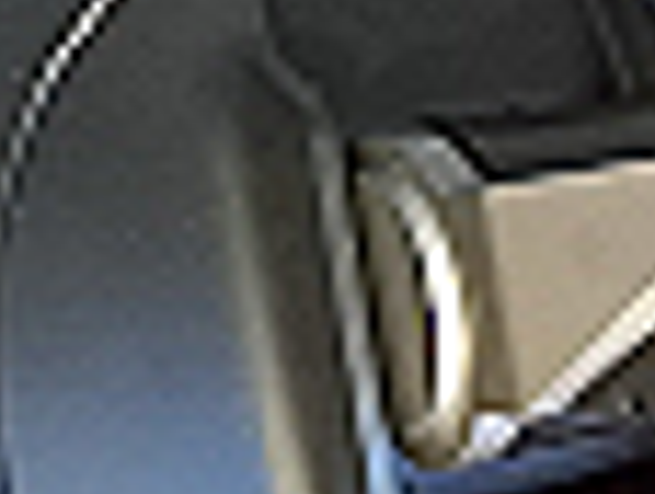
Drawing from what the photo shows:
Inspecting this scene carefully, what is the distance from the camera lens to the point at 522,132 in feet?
1.291

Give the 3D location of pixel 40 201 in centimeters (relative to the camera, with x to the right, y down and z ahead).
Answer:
(-11.2, -1.8, 39.1)

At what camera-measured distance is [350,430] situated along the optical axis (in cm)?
40.0

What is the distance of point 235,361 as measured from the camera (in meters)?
0.406

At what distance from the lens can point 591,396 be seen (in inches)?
12.88

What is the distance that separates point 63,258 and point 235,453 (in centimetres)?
10.0

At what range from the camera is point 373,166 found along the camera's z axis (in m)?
0.388

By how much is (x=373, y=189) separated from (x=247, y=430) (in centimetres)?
10.5

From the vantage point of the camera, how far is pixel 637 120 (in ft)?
1.336

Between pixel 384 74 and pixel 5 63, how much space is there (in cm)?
17.7

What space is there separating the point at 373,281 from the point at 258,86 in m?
0.096

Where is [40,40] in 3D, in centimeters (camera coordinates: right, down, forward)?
(-11.6, -8.4, 40.2)

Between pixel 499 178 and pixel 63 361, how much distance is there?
173mm

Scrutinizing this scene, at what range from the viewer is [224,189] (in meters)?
0.415

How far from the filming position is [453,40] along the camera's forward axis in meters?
0.501

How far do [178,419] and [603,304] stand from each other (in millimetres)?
170

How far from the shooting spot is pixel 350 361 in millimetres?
394

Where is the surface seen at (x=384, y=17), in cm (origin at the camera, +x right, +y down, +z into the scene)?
(2.6, -10.9, 49.1)
